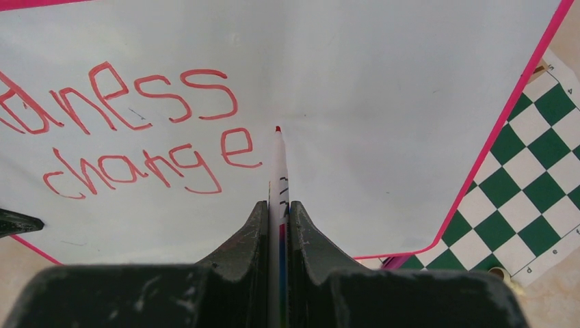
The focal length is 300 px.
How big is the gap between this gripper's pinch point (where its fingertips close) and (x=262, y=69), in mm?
76

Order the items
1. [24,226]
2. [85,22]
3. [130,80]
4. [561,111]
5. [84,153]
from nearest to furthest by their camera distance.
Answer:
1. [85,22]
2. [130,80]
3. [84,153]
4. [24,226]
5. [561,111]

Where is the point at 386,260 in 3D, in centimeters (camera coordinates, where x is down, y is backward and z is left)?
(11.4, -35.6, -11.7)

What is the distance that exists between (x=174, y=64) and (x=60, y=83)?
0.218 feet

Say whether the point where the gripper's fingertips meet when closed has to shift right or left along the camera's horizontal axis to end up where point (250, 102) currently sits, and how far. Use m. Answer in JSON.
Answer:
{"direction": "left", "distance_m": 0.020}

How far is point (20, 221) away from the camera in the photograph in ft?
0.823

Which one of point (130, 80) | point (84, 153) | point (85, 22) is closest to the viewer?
point (85, 22)

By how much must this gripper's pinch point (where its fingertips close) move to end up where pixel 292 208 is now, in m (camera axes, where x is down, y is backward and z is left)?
(-0.002, 0.024, -0.005)

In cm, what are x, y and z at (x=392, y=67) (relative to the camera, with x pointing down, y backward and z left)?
(-5.5, -16.5, -5.7)

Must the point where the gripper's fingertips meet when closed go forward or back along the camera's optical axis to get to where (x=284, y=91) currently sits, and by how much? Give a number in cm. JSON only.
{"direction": "forward", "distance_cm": 2.5}

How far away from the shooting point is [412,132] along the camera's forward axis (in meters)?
0.201

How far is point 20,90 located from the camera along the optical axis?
16.6 cm

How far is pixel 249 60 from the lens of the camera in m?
0.159

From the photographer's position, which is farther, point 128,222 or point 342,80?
point 128,222

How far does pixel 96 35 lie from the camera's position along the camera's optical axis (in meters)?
0.146

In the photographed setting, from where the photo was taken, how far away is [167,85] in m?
0.167

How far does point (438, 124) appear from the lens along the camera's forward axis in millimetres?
196

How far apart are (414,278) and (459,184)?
0.248 metres

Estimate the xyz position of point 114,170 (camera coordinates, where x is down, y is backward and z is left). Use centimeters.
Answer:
(0.3, -21.7, 13.0)

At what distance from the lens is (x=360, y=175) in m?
0.232

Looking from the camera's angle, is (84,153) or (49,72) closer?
(49,72)

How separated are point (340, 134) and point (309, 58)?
0.196 feet

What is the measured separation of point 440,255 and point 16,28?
42.0 cm

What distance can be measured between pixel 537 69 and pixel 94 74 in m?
0.426

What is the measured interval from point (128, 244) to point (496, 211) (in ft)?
1.372

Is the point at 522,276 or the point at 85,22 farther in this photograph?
the point at 522,276

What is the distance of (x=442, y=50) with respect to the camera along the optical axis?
0.520ft
